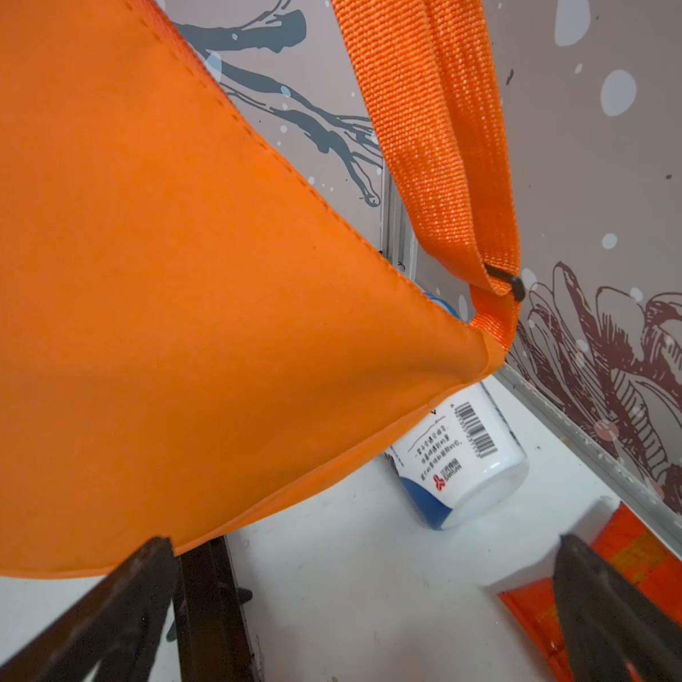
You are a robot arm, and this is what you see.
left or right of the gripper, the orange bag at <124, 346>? left
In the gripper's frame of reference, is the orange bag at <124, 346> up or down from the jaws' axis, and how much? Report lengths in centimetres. 3.8 centimetres up
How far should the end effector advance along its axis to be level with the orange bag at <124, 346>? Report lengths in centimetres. 3.0 centimetres
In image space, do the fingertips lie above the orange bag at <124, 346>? no
